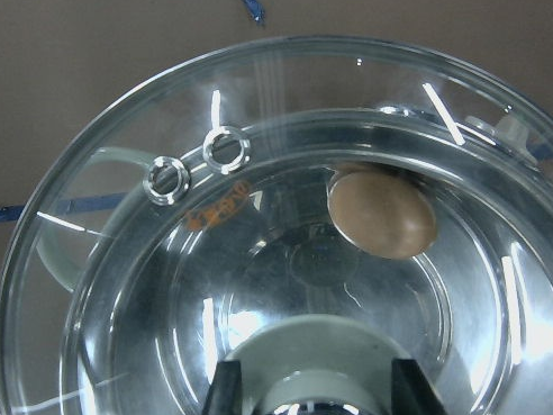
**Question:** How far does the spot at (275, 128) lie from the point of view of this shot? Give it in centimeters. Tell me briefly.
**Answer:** The spot at (275, 128) sits 20.2 centimeters from the camera.

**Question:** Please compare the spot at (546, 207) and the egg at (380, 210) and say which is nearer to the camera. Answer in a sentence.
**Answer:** Looking at the spot at (546, 207) and the egg at (380, 210), what sits nearer the lens is the spot at (546, 207).

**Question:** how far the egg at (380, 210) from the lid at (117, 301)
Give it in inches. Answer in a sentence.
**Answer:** The lid at (117, 301) lies at a distance from the egg at (380, 210) of about 5.2 inches.

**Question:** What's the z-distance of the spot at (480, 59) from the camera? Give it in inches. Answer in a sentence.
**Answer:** Along the camera's viewing axis, the spot at (480, 59) is 12.6 inches out.

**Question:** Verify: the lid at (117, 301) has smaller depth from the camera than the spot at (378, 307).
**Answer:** Yes.

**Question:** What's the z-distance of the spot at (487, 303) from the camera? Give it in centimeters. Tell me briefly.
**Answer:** The depth of the spot at (487, 303) is 27.1 centimeters.

